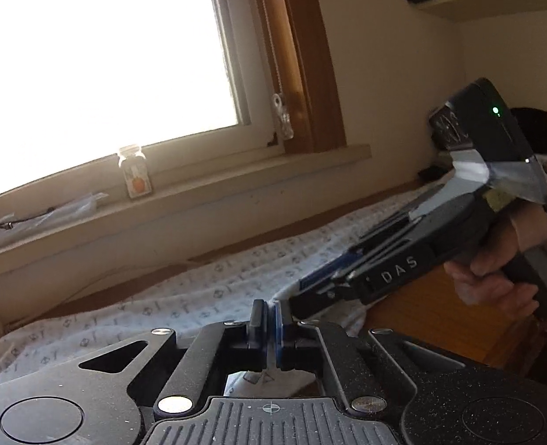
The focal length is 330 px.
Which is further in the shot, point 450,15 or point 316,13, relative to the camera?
point 450,15

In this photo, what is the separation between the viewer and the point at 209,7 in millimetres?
576

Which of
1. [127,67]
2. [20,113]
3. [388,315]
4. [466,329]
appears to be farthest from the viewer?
[127,67]

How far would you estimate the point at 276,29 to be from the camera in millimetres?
555

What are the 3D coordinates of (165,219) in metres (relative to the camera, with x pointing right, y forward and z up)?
(-0.161, 0.477, 0.004)

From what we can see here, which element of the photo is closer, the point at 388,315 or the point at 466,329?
the point at 466,329

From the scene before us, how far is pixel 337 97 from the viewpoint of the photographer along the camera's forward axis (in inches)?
23.04

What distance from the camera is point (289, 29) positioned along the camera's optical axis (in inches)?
20.81

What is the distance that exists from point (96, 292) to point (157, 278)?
0.318ft

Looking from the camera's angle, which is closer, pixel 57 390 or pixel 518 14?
pixel 57 390

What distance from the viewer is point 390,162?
70.1 centimetres

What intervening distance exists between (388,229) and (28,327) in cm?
41.1

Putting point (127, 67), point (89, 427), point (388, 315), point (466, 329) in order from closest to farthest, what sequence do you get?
point (89, 427)
point (466, 329)
point (388, 315)
point (127, 67)

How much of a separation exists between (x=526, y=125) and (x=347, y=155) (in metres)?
0.44

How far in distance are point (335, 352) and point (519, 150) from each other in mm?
147

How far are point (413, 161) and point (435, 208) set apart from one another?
0.62 meters

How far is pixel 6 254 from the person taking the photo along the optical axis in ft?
1.08

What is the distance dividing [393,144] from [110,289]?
63.5 cm

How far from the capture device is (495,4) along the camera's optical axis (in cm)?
57.2

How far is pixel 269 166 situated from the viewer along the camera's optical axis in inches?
20.85

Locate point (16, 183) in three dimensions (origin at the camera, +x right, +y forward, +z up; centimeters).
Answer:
(-44.7, 44.2, 6.9)

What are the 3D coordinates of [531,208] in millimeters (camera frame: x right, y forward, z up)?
(154, 153, 9)

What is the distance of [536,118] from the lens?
591mm
